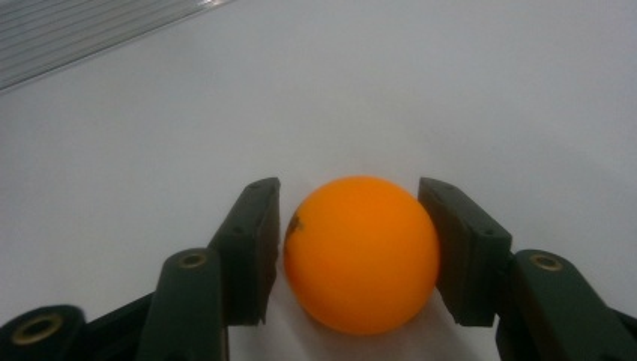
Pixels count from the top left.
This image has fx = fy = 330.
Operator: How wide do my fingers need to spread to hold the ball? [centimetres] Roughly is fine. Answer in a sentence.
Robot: That'd be about 4 cm.
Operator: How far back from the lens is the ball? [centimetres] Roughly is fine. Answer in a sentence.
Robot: It's 7 cm away.
